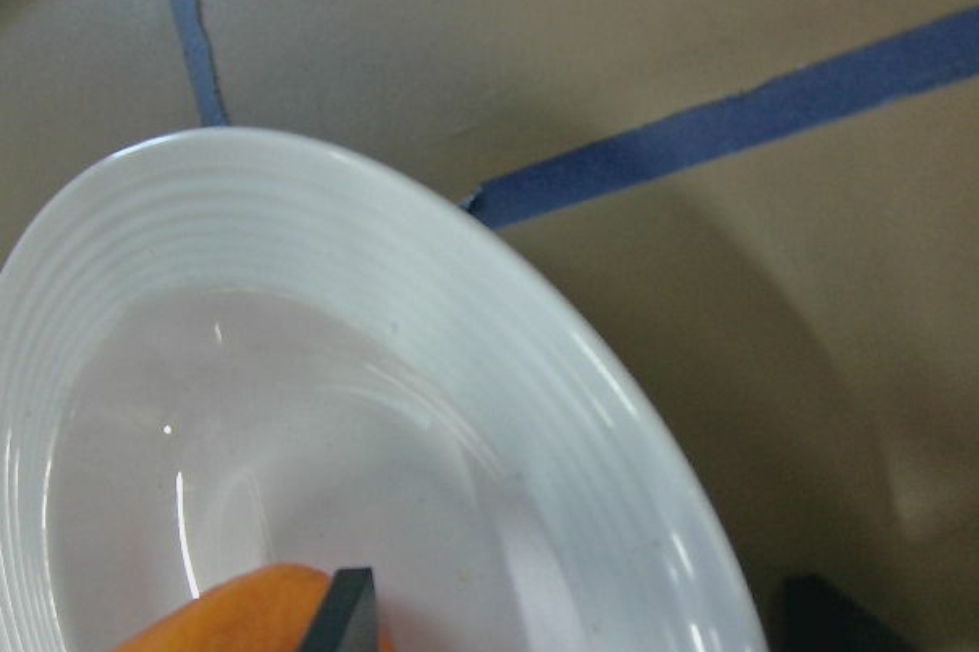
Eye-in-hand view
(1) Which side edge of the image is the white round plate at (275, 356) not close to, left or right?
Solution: Right.
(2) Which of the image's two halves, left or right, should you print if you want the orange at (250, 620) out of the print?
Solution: Right.
